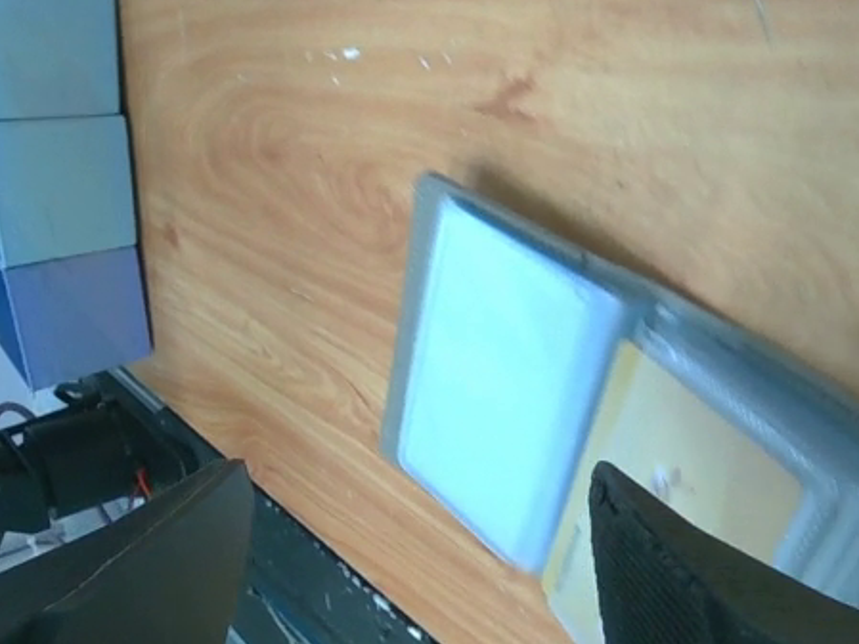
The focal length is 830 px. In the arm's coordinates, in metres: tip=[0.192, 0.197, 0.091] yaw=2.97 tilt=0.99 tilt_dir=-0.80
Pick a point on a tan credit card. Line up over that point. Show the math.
Tan credit card: at (683, 465)
Where the gripper would land: (637, 393)
Offset right in the image ≈ 0.015 m
Offset up in the image ≈ -0.012 m
Image right, in the arm's axes = (cos(yaw), sin(yaw)) = (cos(2.97), sin(2.97)) = (-0.985, 0.171)
Image up, in the arm's axes = (-sin(yaw), cos(yaw)) = (-0.171, -0.985)
Move = offset right * image right + offset up * image up = 0.015 * (-0.985, 0.171) + (-0.012) * (-0.171, -0.985) = (-0.013, 0.014) m
New position = tip + move = (0.192, 0.197) + (-0.013, 0.014) = (0.179, 0.211) m
Distance to move = sqrt((-0.013)^2 + 0.014^2) = 0.019 m
Already lined up (within 0.02 m)? 0.019 < 0.02, so yes
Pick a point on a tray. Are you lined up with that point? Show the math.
Tray: at (23, 163)
Where the gripper would land: (637, 393)
Offset right in the image ≈ -0.346 m
Offset up in the image ≈ 0.025 m
Image right, in the arm's axes = (cos(yaw), sin(yaw)) = (cos(2.97), sin(2.97)) = (-0.985, 0.171)
Image up, in the arm's axes = (-sin(yaw), cos(yaw)) = (-0.171, -0.985)
Move = offset right * image right + offset up * image up = -0.346 * (-0.985, 0.171) + 0.025 * (-0.171, -0.985) = (0.337, -0.084) m
New position = tip + move = (0.192, 0.197) + (0.337, -0.084) = (0.529, 0.113) m
Distance to move = sqrt(0.337^2 + (-0.084)^2) = 0.347 m
Lined up (within 0.02 m)? 0.347 >= 0.02, so no
